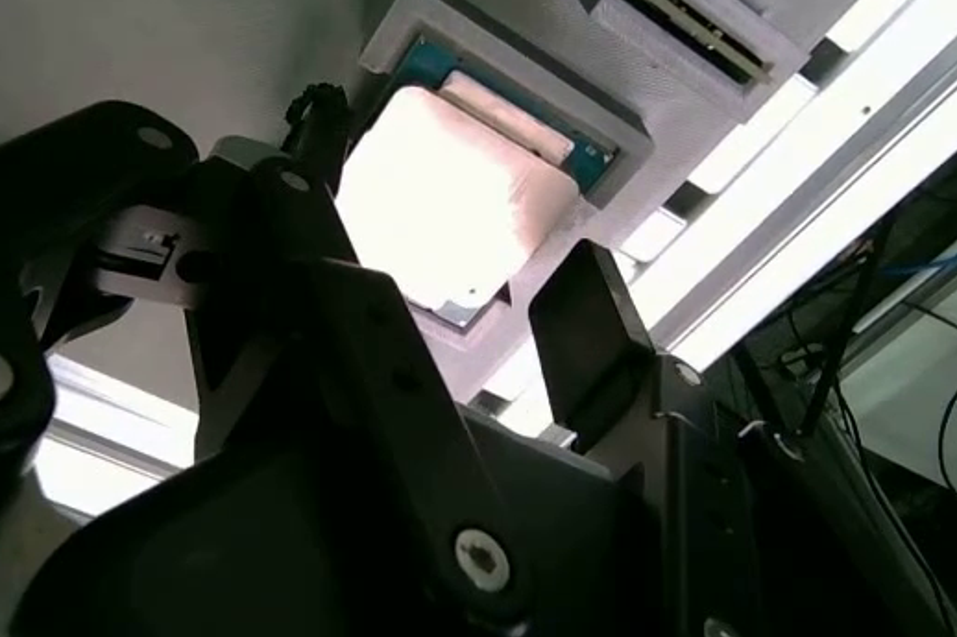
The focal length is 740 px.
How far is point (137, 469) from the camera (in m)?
0.231
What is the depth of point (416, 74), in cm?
13.5
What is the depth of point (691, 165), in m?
0.160
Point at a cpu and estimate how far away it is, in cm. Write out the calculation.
Location: (455, 198)
Opposite edges: (360, 141), (523, 263)
Span in the image = sqrt((523 - 360)**2 + (263 - 141)**2) = 204 px
Real span ~ 4.3 cm
Distance = focal length * real span / span in the image = 740 * 4.3 / 204 = 15.6 cm
